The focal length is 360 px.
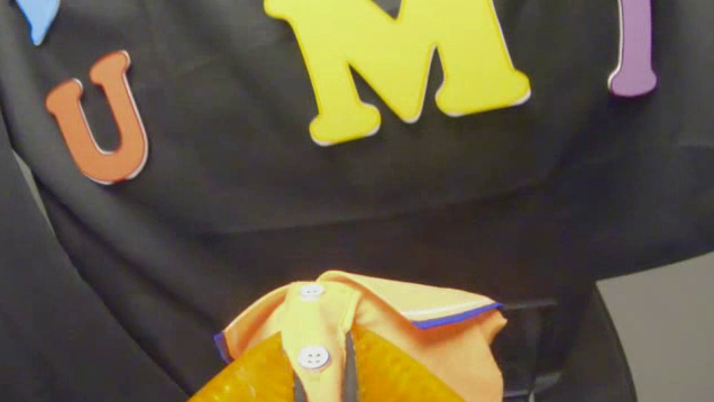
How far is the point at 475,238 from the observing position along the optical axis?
63.8 cm

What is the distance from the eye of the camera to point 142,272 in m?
0.75

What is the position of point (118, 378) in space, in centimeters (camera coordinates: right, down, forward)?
(-60.9, 55.6, 67.8)

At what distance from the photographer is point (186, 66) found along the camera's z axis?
52.6 centimetres

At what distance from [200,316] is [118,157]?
1.610ft

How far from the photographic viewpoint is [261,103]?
1.811ft

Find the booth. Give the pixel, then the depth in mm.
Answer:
(275, 221), 659 mm

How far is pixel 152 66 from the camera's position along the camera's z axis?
52.7 cm

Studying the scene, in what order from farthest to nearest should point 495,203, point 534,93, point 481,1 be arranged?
point 495,203 > point 534,93 > point 481,1

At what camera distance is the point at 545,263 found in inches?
25.59

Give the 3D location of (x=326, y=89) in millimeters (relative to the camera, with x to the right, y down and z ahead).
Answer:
(-46, -196, 529)

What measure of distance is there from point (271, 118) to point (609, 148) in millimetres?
605

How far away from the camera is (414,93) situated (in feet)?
1.70

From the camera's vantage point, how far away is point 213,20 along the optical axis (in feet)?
1.58

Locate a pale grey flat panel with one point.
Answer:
[712, 335]

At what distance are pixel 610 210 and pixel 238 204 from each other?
2.388 feet

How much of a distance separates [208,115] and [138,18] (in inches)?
10.25

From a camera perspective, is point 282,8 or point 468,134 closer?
point 282,8

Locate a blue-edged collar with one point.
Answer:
[410,303]
